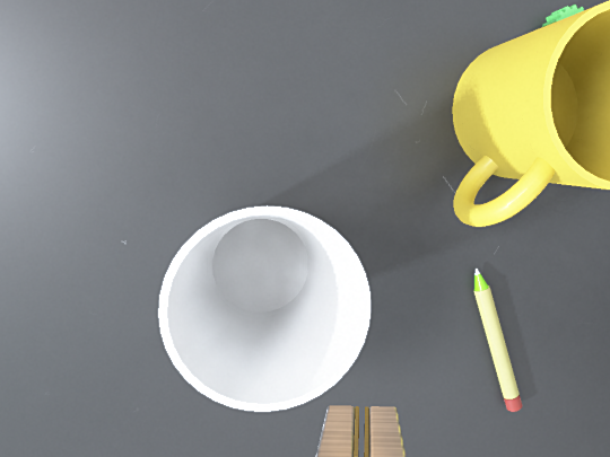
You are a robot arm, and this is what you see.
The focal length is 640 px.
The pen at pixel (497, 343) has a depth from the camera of 35.4 centimetres.
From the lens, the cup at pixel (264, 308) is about 34.4 centimetres away.
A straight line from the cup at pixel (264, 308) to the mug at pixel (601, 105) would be 20.7 centimetres long.
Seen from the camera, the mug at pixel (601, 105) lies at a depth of 32.2 centimetres.
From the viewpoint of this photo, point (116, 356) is 34.4 centimetres away.
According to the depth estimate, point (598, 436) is 37.7 centimetres from the camera.
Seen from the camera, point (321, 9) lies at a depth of 33.1 centimetres.
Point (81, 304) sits 33.9 centimetres from the camera.
